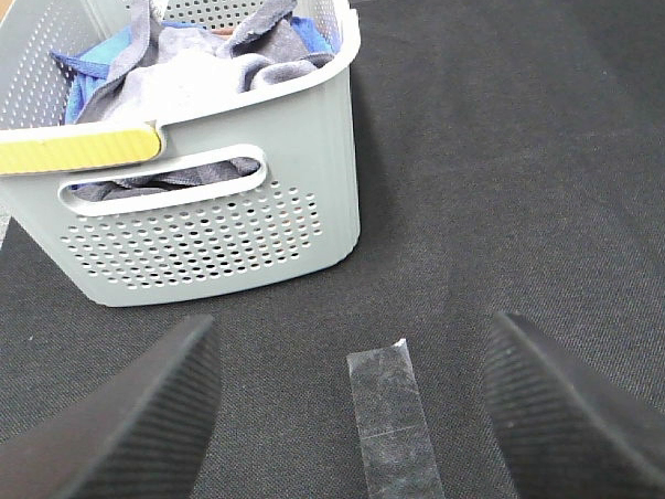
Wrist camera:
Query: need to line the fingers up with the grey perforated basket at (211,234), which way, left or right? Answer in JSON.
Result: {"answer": "left"}
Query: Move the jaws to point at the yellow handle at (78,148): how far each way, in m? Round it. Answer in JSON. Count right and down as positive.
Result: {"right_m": -0.14, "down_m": 0.00}
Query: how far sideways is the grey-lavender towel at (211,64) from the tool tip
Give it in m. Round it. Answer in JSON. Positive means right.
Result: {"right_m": -0.11}
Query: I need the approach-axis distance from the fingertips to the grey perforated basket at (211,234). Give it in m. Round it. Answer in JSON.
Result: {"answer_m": 0.24}
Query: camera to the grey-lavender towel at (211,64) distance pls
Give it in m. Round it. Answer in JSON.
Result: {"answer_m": 0.44}
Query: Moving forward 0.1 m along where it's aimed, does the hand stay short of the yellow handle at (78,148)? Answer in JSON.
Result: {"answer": true}
